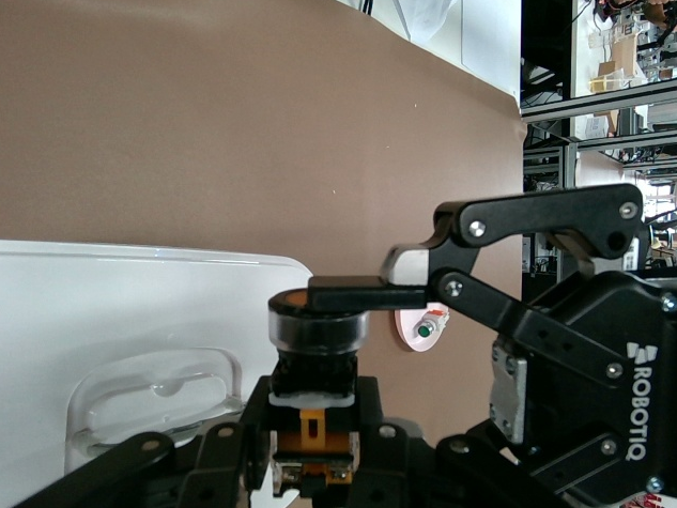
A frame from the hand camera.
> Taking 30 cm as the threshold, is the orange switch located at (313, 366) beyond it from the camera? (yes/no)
no
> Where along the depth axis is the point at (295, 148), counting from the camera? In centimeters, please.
57.7 cm
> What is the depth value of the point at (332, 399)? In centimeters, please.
13.3 cm
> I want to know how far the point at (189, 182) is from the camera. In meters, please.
0.462 m
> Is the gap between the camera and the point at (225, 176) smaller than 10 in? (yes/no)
no
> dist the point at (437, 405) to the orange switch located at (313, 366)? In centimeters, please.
86.2 cm
